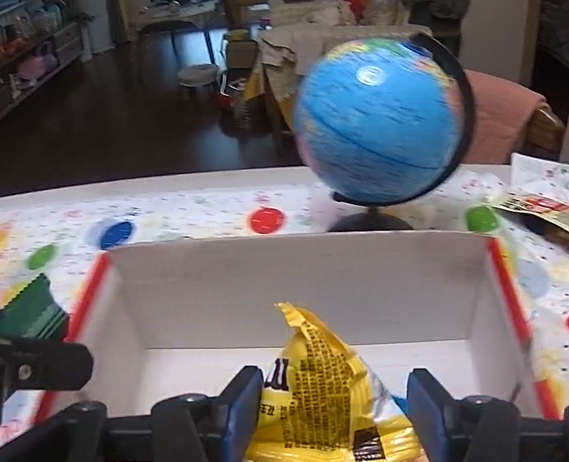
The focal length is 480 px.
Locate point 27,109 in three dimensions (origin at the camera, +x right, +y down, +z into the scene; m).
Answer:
(-2.033, -0.971, 3.299)

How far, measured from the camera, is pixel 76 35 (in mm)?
3950

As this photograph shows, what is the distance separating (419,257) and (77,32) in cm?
462.1

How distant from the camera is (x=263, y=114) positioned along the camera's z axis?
2485 mm

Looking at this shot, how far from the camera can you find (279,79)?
1.933 meters

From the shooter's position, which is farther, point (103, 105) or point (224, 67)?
point (224, 67)

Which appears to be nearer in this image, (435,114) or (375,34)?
(435,114)

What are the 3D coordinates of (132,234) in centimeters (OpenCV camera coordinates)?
(-17.6, 0.3, 53.6)

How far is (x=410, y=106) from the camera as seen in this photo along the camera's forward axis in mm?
331

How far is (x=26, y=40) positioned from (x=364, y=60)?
13.097 ft

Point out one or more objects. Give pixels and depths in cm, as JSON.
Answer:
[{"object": "white box", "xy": [296, 277], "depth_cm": 34.1}, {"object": "yellow bag", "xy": [321, 398], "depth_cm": 12.6}]

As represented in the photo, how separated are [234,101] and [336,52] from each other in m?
2.181

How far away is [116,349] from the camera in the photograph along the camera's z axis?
33.3cm

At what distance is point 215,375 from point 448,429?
0.988ft

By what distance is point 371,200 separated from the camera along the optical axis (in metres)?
0.404

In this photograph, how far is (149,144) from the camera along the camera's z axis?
97.31 inches

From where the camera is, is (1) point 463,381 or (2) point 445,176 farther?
(2) point 445,176

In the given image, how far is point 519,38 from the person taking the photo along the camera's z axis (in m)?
1.818
